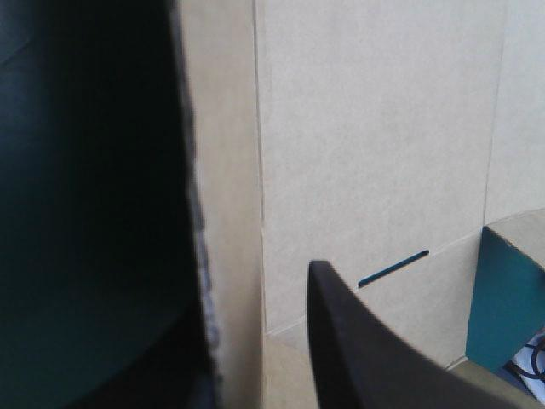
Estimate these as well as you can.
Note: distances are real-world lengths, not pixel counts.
dist the spot at pixel x=506, y=152 to the spot at pixel x=396, y=235?
Answer: about 12.0 cm
I'd like to know the distance between the spot at pixel x=372, y=242 and the spot at pixel x=384, y=162.
Answer: about 4.1 cm
Checking: how far is the spot at pixel x=98, y=212 from my camera right now?
Answer: about 13.7 cm
At what distance from the camera does the spot at pixel x=192, y=331 appear?
Answer: about 8.2 cm
Estimate depth: the spot at pixel x=372, y=242.
Answer: about 21.4 cm
I need to know which is nearer the camera, the spot at pixel x=506, y=152 or the spot at pixel x=396, y=235.
Answer: the spot at pixel x=396, y=235
distance from camera to the spot at pixel x=384, y=162?
Answer: about 20.8 cm
